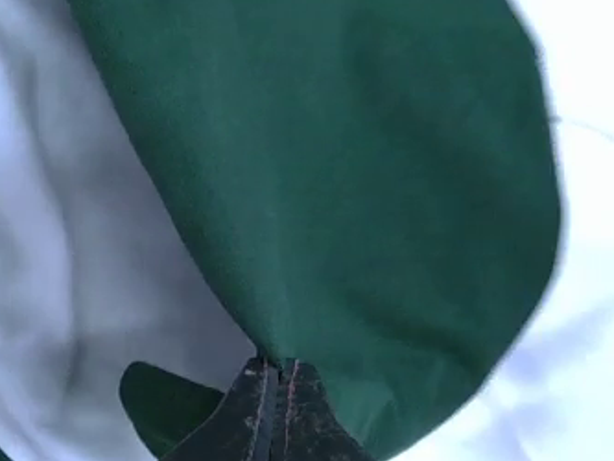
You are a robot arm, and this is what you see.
[INFO] the point at [26, 174] range from camera (mm): 187
[INFO] the point at [559, 314] distance from viewpoint (mm): 335
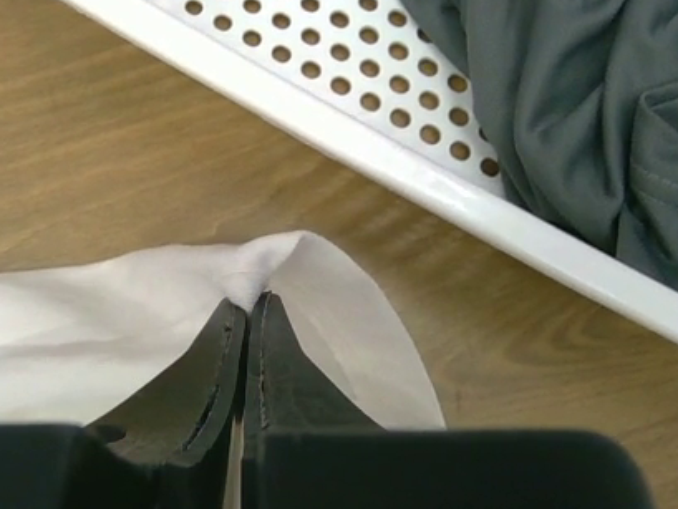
[INFO] the point at [590, 196] range from camera (mm): 202
[INFO] the point at [614, 435] distance from viewpoint (mm): 238
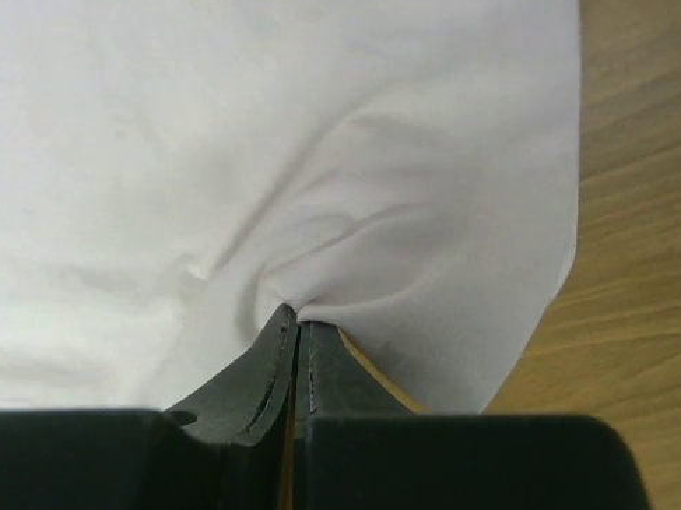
[INFO] the point at [557, 146] range from camera (mm): 155
[INFO] the point at [141, 296] distance from viewpoint (mm): 205
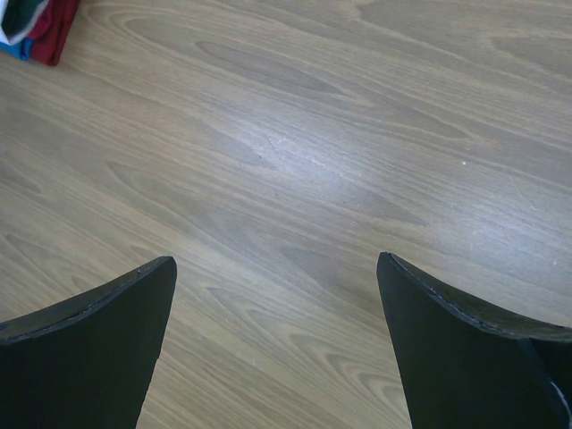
[INFO] the point at [95, 261] range from camera (mm): 380
[INFO] the point at [508, 358] distance from viewpoint (mm): 61
